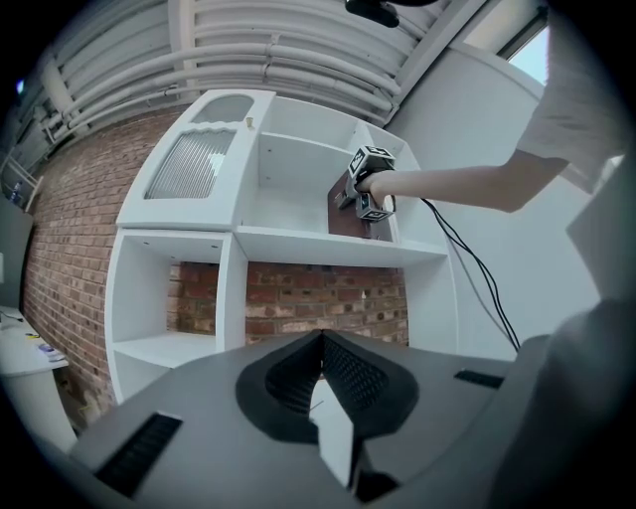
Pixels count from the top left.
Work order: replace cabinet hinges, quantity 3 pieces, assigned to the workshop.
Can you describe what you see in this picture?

A person's arm reaches into a white cabinet with a handheld device covered in black-and-white markers, with a brick wall behind and a gripper's dark jaws in the foreground.

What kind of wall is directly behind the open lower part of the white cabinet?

A brick wall

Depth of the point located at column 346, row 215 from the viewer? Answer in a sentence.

The depth at the point located at column 346, row 215 is 41 centimeters.

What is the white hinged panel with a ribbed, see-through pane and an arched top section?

A cabinet door

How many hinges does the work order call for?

3 pieces

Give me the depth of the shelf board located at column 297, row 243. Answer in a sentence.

Along the camera's viewing axis, the shelf board located at column 297, row 243 is 33 centimeters out.

